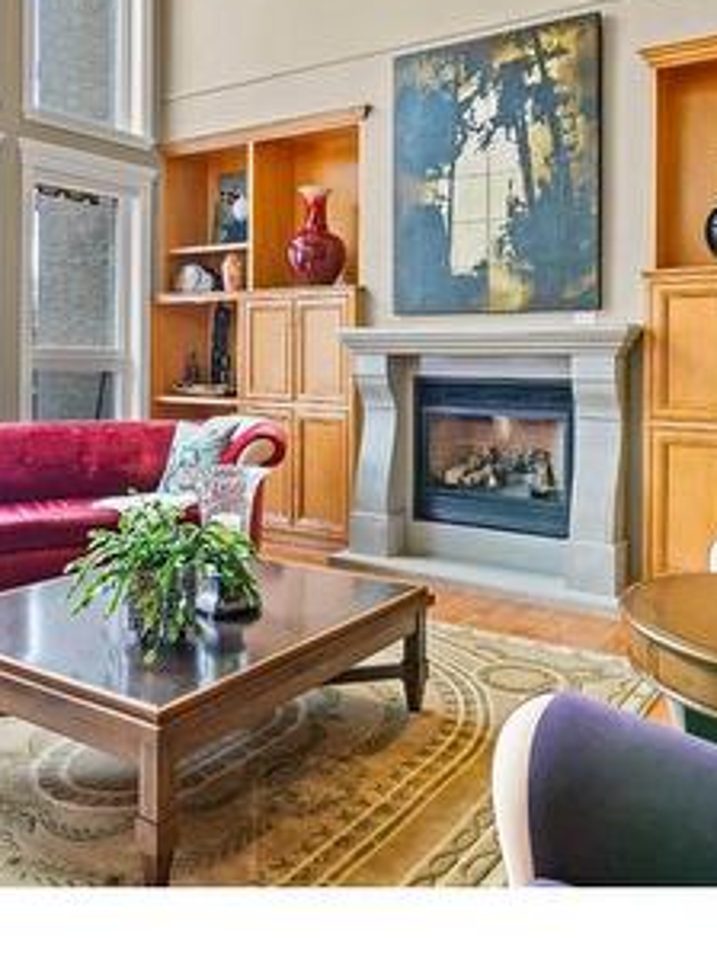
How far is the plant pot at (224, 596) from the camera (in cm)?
239.3
